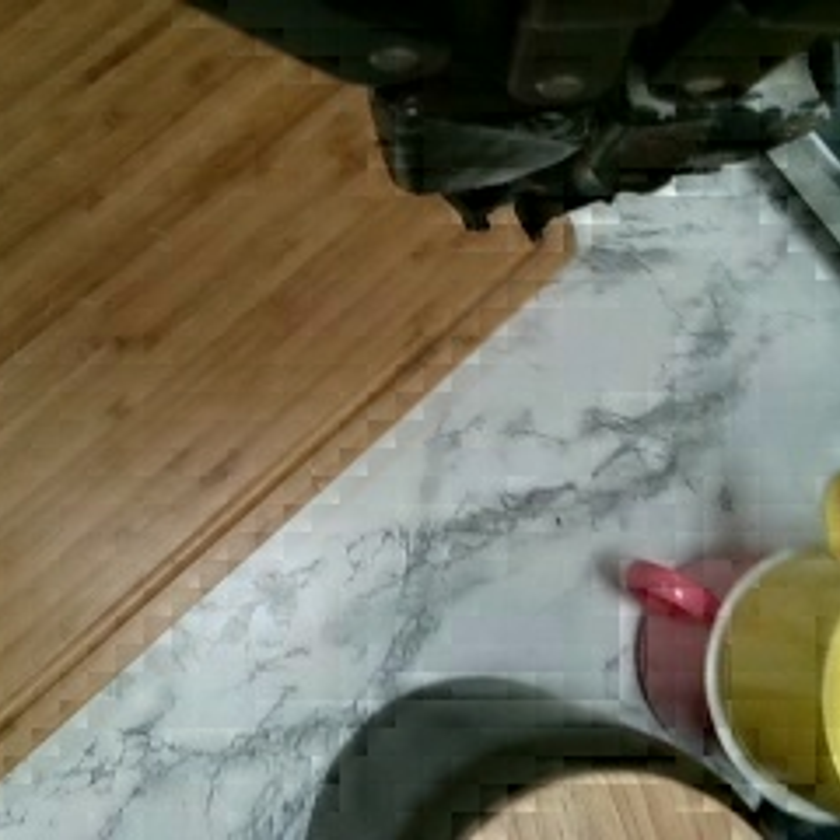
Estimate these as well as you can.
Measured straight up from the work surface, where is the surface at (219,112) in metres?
approximately 0.02 m
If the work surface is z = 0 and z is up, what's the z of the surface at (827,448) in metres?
approximately 0.00 m
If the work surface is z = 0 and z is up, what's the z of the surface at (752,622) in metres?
approximately 0.10 m
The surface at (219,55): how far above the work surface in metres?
approximately 0.02 m
